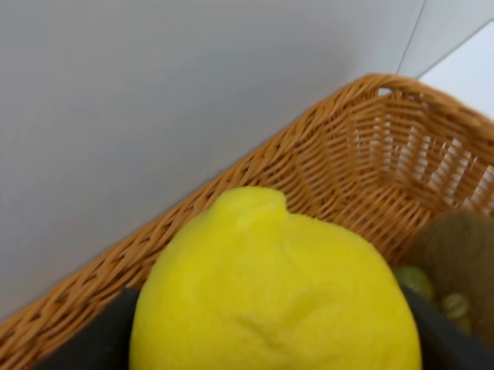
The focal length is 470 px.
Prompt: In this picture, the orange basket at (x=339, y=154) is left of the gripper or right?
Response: From what I can see, right.

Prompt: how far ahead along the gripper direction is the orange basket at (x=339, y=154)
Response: Something like 149 mm.

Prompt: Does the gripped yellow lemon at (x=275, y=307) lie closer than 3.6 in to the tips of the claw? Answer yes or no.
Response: Yes

